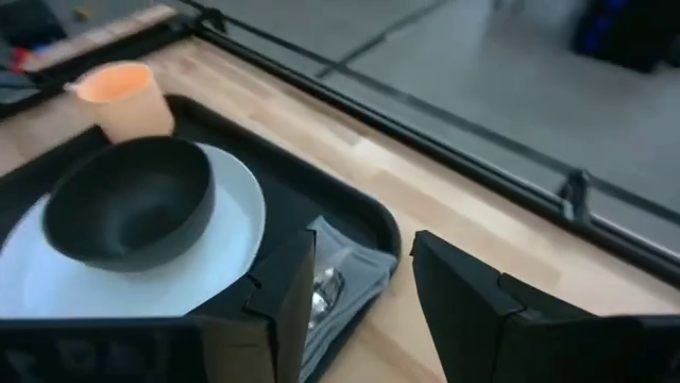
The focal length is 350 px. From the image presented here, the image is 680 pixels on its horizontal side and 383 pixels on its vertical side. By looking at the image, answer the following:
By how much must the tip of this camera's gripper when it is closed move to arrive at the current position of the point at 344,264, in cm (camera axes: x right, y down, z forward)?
(-0.4, 5.3, 22.4)

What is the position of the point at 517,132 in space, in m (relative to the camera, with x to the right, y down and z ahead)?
(0.940, -0.300, 1.799)

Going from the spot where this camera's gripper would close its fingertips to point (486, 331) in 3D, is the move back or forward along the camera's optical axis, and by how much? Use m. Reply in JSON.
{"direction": "back", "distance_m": 0.042}

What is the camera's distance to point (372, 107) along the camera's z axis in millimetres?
498

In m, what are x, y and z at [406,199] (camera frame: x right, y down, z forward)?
(0.080, 0.011, 0.410)

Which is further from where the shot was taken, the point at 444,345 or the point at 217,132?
the point at 217,132

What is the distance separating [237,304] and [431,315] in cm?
5.4

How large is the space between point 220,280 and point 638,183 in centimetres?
194.0

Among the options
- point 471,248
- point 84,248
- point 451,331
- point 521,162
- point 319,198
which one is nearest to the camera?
point 451,331

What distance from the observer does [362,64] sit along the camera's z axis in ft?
7.303

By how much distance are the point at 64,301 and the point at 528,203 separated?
1.629 feet

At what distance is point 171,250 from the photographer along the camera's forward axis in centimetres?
30.7

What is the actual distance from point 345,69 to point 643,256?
2046 millimetres

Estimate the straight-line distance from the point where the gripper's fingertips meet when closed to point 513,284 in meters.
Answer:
0.046

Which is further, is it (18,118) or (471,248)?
(18,118)

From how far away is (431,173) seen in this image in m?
0.434

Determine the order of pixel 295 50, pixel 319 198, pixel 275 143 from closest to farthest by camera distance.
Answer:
pixel 319 198 < pixel 275 143 < pixel 295 50

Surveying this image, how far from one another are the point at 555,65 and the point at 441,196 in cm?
229.3

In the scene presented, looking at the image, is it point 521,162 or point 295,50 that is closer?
point 521,162

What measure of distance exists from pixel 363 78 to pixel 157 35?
1599 mm

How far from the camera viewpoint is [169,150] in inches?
14.74

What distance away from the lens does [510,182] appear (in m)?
0.404

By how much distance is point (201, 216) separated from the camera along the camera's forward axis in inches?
12.41

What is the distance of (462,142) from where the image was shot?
176.3 centimetres

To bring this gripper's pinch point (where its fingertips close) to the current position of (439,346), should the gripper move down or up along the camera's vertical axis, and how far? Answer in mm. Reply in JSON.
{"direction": "down", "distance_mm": 22}

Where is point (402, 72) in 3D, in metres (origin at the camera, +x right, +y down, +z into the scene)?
(0.400, -0.732, 2.164)

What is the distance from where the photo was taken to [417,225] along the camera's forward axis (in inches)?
15.19
